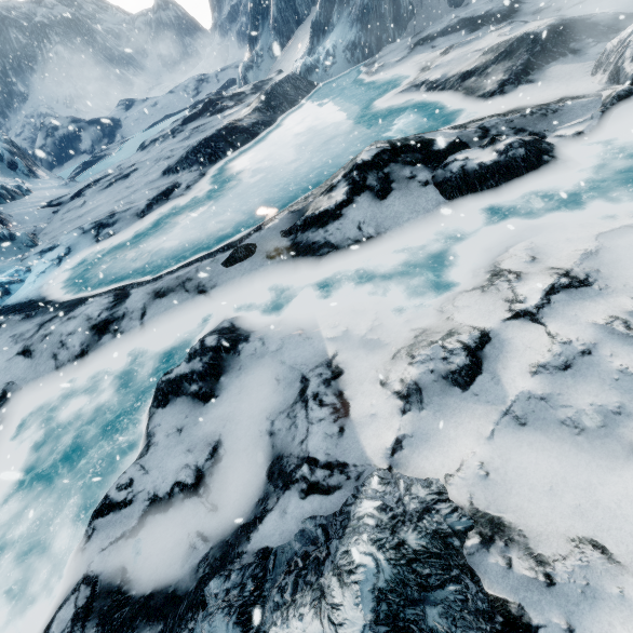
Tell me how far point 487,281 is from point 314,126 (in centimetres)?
1376

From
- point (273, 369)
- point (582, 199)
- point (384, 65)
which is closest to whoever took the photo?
point (273, 369)

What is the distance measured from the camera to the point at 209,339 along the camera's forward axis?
213 inches

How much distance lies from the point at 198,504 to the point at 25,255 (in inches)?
669

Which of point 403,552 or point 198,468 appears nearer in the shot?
point 403,552

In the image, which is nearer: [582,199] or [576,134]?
[582,199]

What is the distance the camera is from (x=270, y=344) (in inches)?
210

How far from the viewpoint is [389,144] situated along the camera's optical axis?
7.67m

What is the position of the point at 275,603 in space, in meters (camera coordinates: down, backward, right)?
(1.92, -2.29, -0.27)

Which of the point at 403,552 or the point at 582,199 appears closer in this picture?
the point at 403,552

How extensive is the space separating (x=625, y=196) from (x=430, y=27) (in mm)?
18236

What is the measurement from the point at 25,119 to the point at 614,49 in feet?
352

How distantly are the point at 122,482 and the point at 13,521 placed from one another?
2.43 metres

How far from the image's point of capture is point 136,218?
45.2 ft

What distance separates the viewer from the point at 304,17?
31.3 metres

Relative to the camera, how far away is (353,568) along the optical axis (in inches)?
81.2

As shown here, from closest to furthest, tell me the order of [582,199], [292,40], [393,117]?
1. [582,199]
2. [393,117]
3. [292,40]

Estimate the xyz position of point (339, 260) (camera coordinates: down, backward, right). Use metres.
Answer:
(-1.05, -6.55, 0.43)

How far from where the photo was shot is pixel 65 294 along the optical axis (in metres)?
10.8

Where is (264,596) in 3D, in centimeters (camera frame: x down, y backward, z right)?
(209, -255, -39)

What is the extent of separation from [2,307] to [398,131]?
1426cm

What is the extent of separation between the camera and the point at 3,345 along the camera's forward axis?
8521 millimetres

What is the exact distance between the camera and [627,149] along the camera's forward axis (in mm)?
6109
